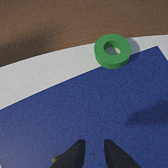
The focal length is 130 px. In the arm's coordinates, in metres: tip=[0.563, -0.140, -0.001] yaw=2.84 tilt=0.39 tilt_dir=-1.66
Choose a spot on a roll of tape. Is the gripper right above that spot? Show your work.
Roll of tape: at (111, 59)
Going straight down, the gripper lands at: (97, 140)
Error right in the image ≈ 0.025 m
Error up in the image ≈ 0.123 m
Image right, in the arm's axes = (cos(yaw), sin(yaw)) = (cos(2.84), sin(2.84)) = (-0.955, 0.297)
Image up, in the arm's axes = (-sin(yaw), cos(yaw)) = (-0.297, -0.955)
Move = error right · image right + error up · image up = 0.025 · (-0.955, 0.297) + 0.123 · (-0.297, -0.955) = (-0.060, -0.110) m
Target = tip + move = (0.563, -0.140) + (-0.060, -0.110) = (0.503, -0.250) m
Distance to move = √((-0.060)² + (-0.110)²) = 0.125 m
Lined up (within 0.02 m)? 0.125 ≥ 0.02, so no
